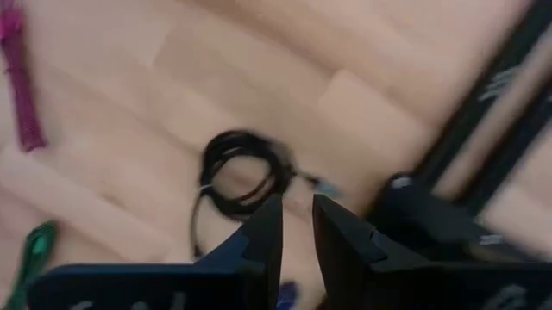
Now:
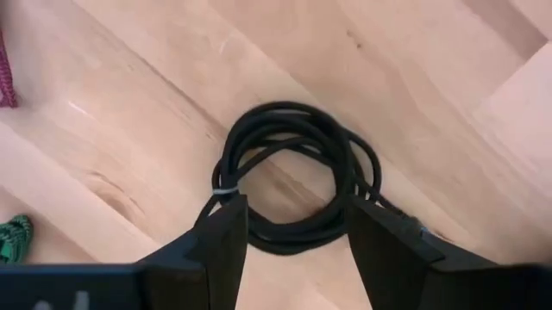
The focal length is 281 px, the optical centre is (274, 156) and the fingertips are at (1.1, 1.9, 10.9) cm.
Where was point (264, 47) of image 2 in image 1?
[206, 97]
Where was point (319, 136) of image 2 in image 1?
[252, 145]
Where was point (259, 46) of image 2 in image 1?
[202, 96]
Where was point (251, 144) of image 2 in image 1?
[216, 159]
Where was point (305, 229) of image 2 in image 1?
[254, 201]
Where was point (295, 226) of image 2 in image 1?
[246, 200]
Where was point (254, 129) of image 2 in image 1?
[215, 149]
